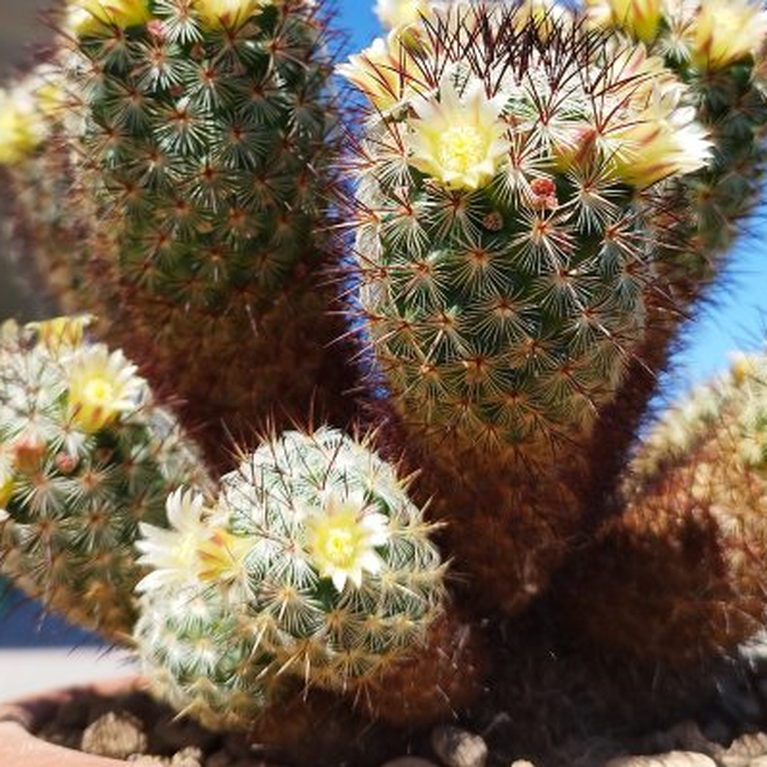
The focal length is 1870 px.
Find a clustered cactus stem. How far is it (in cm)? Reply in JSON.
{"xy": [206, 158], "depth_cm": 35.5}
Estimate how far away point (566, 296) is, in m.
0.30
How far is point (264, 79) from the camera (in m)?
0.36
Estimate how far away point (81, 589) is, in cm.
36.8
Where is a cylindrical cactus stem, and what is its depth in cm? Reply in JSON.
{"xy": [510, 262], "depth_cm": 30.3}
